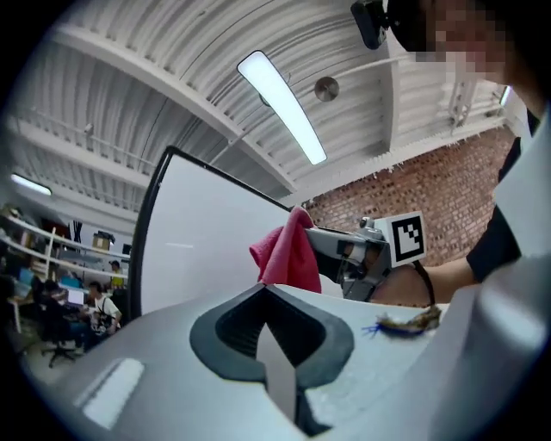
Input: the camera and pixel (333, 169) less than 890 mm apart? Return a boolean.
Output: false
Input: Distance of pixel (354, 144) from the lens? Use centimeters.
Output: approx. 157.7 cm
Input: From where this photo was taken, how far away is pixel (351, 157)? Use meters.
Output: approx. 1.806 m
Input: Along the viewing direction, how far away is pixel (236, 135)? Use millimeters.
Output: approx. 1138 mm
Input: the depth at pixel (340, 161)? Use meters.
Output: approx. 1.883 m
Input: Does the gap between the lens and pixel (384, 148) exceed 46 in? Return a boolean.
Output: true
